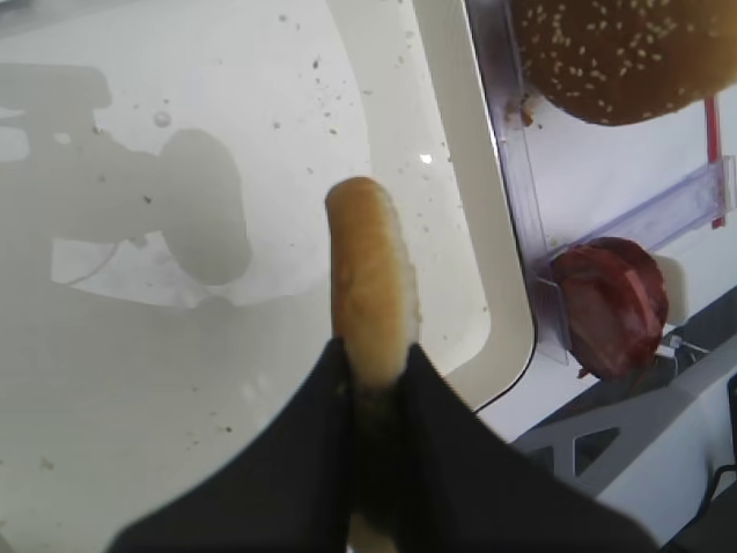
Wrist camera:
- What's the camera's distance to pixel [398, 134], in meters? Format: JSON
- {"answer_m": 0.250}
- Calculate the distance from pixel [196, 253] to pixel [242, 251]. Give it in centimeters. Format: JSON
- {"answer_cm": 1.8}
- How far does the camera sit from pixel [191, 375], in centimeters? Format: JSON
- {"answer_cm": 23.7}
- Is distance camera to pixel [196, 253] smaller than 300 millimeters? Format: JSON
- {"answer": true}
